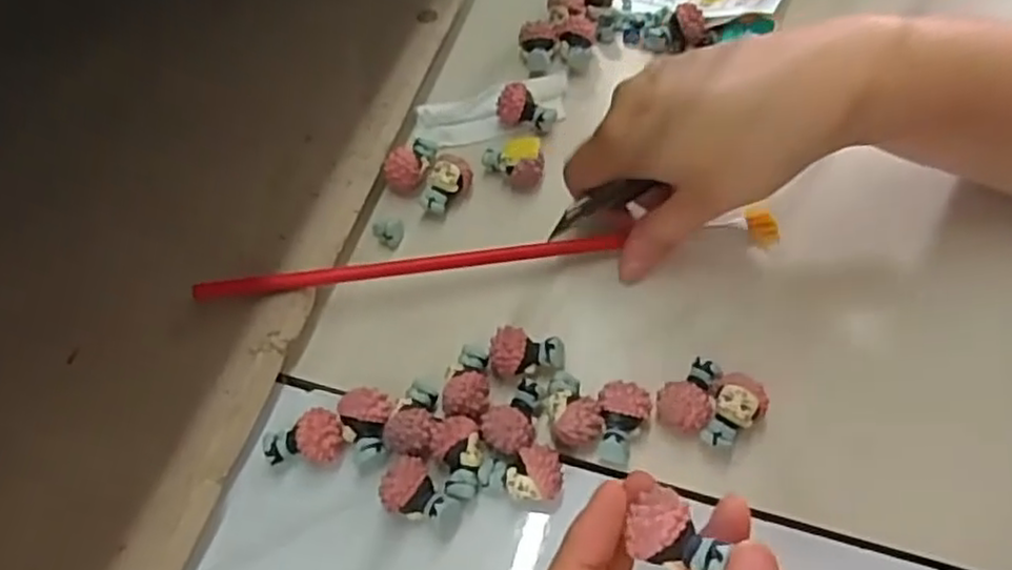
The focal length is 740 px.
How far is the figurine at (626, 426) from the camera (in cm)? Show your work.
Edges: (624, 381), (623, 469)
Physical span across the view ≈ 3.3 cm
Span in pixels = √((624 - 623)² + (469 - 381)²) = 88 px
Distance from the camera = focal length × physical span / span in pixels = 740 × 3.3 / 88 = 27.8 cm
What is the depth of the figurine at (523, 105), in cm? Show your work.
Edges: (496, 113), (557, 113)
Physical span across the view ≈ 3.0 cm
Span in pixels = 557 - 496 = 61 px
Distance from the camera = focal length × physical span / span in pixels = 740 × 3.0 / 61 = 36.4 cm
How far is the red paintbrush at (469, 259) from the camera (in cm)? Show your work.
Edges: (196, 284), (779, 229)
Physical span across the view ≈ 24.9 cm
Span in pixels = √((779 - 196)² + (284 - 229)²) = 586 px
Distance from the camera = focal length × physical span / span in pixels = 740 × 24.9 / 586 = 31.4 cm
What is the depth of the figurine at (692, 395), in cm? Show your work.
Edges: (697, 357), (697, 432)
Physical span across the view ≈ 2.9 cm
Span in pixels = 432 - 357 = 75 px
Distance from the camera = focal length × physical span / span in pixels = 740 × 2.9 / 75 = 28.6 cm
